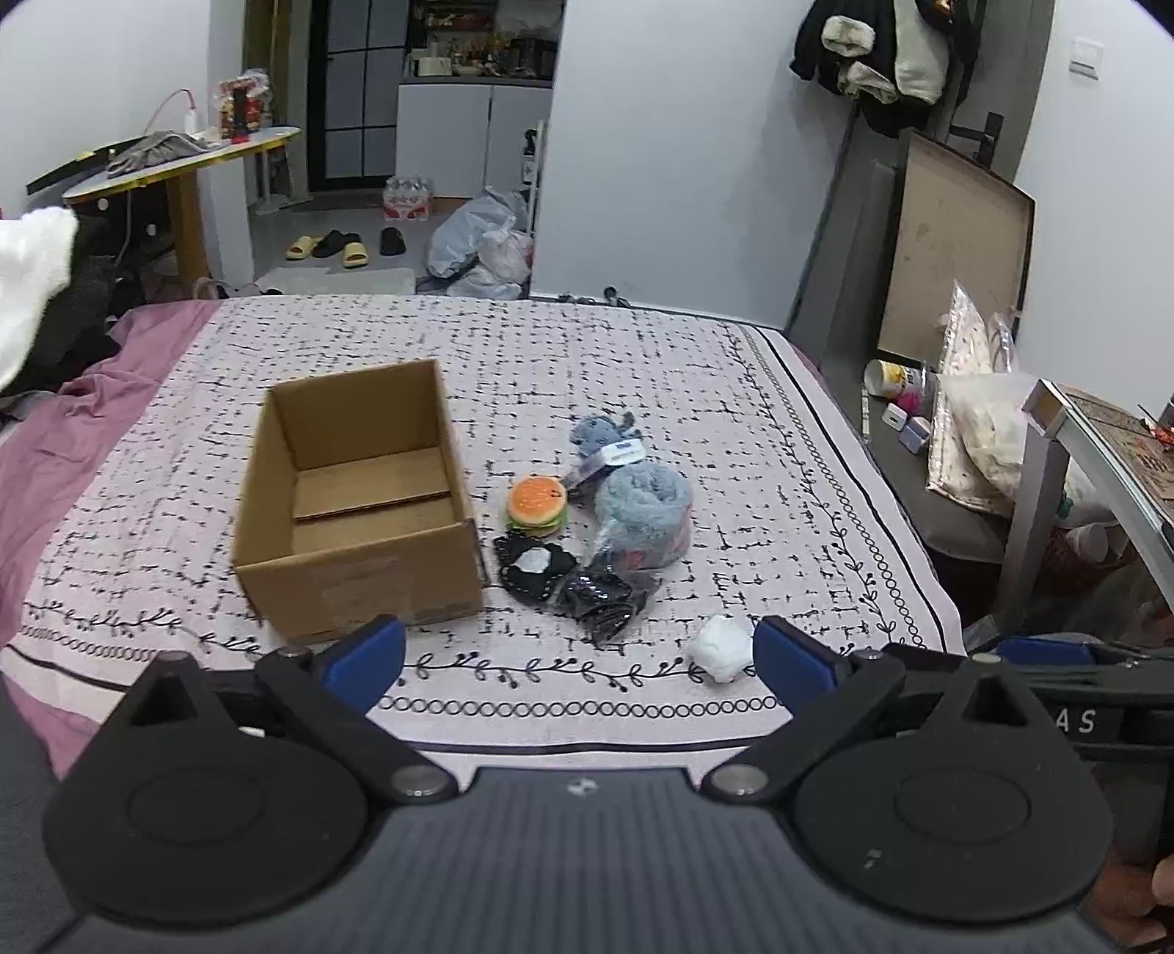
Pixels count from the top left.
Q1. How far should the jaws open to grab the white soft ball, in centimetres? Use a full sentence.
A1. For the white soft ball, the width is 4.5 cm.

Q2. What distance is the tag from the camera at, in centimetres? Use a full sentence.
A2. The tag has a depth from the camera of 45.5 cm.

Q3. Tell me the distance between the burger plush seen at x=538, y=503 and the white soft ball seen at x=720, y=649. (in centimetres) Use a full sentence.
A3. A straight line from the burger plush to the white soft ball would be 18.3 cm long.

